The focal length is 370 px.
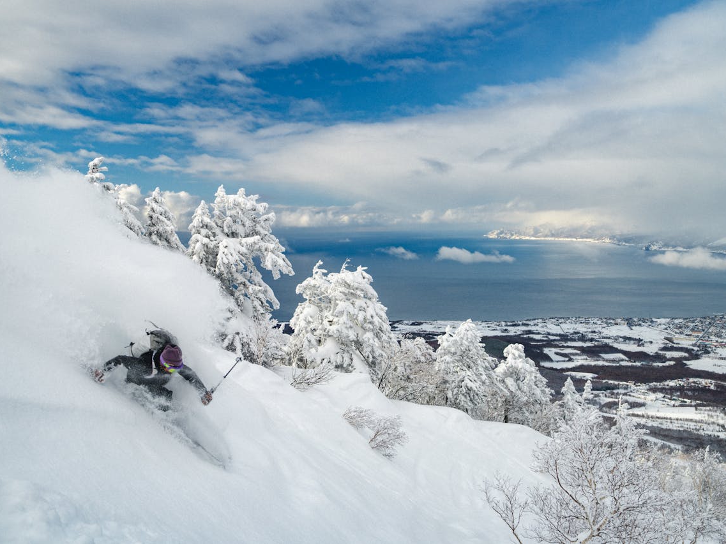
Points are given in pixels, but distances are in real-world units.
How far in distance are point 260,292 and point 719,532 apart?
63.9 feet

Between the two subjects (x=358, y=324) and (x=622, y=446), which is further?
(x=358, y=324)

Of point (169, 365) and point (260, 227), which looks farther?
point (260, 227)

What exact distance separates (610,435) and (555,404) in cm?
2645

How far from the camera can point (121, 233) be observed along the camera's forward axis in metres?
5.84

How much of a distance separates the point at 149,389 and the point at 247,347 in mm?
13465

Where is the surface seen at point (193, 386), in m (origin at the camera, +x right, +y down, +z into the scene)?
(-2.26, 1.51, 4.83)

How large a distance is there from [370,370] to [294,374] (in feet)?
31.4

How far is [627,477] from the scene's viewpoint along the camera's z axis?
747cm

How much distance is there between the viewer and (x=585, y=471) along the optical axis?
803 cm

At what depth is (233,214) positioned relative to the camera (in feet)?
62.9

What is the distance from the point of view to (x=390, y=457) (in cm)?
1037

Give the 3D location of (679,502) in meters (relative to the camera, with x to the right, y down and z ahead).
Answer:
(7.35, 5.39, 9.11)

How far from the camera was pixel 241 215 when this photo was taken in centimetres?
1920

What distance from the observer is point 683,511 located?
9.48 m

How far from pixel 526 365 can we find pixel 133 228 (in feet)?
95.8

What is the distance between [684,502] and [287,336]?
20.4m

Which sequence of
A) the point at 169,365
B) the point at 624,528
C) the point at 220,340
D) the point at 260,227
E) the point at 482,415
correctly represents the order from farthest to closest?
the point at 482,415, the point at 260,227, the point at 220,340, the point at 624,528, the point at 169,365

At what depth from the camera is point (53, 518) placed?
2.19 m

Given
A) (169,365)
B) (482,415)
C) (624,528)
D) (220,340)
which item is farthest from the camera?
(482,415)

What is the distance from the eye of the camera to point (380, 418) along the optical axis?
36.5 feet

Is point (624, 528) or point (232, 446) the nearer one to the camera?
point (232, 446)

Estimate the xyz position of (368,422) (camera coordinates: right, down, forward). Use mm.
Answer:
(129, 4478, 11102)
